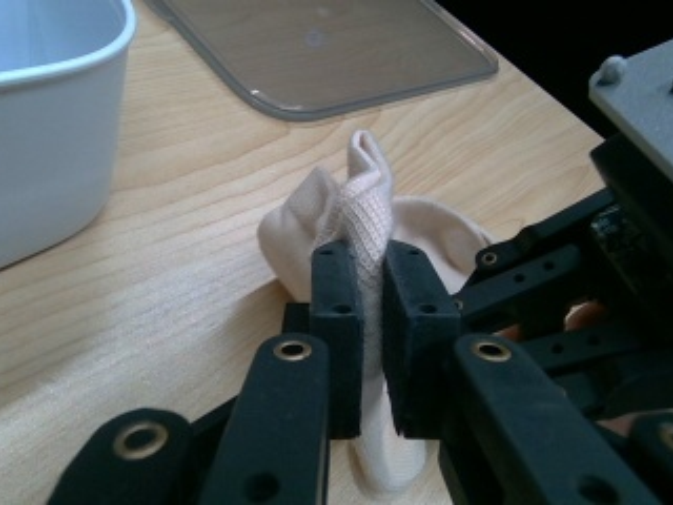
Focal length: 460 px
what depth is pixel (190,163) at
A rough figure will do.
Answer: 209 mm.
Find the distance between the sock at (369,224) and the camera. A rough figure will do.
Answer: 97 mm.
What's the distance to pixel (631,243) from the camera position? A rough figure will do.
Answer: 138 mm.
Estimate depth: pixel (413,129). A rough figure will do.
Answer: 313 mm.
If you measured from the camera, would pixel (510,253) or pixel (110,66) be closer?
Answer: Pixel (110,66).
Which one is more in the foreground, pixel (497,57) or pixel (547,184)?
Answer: Pixel (547,184).
